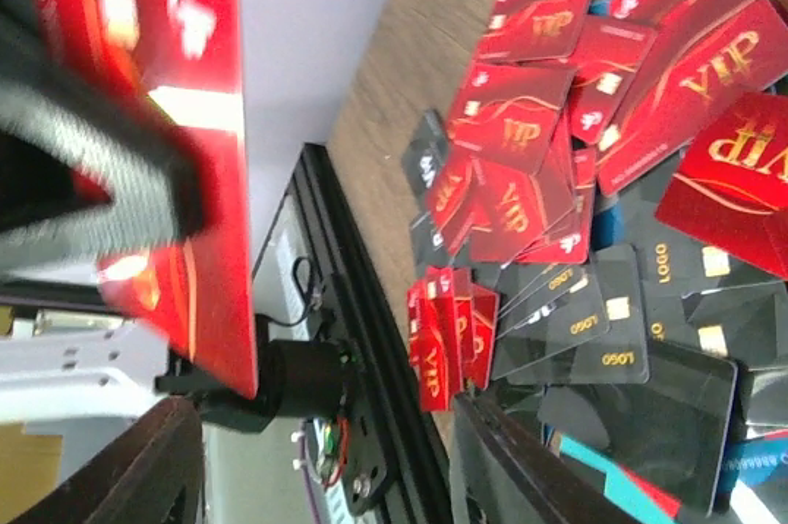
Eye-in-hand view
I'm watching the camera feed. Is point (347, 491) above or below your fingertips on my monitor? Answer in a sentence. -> In the frame, point (347, 491) is below the fingertips.
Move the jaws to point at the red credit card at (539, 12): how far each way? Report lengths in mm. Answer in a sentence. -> For the TCP to aim directly at the red credit card at (539, 12), the required in-plane correction is 119 mm right and 45 mm up.
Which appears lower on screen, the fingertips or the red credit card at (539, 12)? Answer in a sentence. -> The fingertips are lower in the image.
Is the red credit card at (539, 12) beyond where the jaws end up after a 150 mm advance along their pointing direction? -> Yes.
